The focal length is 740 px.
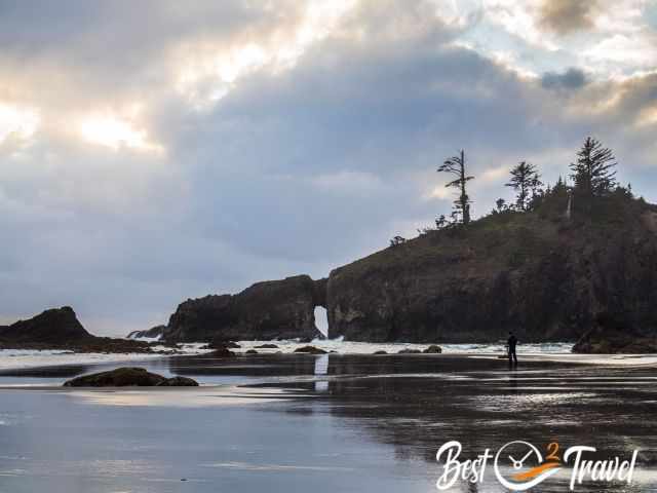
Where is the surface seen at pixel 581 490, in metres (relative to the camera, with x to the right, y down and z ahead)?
(2.50, 2.41, 7.30)

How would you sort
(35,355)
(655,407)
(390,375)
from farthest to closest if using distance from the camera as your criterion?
(35,355) → (390,375) → (655,407)

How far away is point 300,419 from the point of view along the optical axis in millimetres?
13555

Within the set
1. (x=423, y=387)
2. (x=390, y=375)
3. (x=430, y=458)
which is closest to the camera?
(x=430, y=458)

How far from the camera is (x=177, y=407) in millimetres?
16156

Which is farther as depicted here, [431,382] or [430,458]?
[431,382]

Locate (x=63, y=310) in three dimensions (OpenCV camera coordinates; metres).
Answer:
(-26.14, 6.32, 72.88)

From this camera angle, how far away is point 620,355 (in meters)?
46.4

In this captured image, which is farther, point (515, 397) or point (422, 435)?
point (515, 397)

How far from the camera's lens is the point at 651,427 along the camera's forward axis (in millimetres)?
11773

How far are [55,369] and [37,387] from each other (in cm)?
1263

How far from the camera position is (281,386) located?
22.6 meters

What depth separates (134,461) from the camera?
356 inches

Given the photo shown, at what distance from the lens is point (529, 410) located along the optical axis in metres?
14.6

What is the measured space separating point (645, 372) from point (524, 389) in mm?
9935

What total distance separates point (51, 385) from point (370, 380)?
33.8 feet

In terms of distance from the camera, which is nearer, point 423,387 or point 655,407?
point 655,407

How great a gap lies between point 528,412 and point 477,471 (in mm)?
6476

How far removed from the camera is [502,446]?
9945mm

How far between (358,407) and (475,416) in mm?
3058

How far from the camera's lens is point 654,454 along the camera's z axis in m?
9.27

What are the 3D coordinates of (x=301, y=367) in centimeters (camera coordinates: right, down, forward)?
(-133, 589, 3609)

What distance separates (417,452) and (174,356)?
4449 centimetres
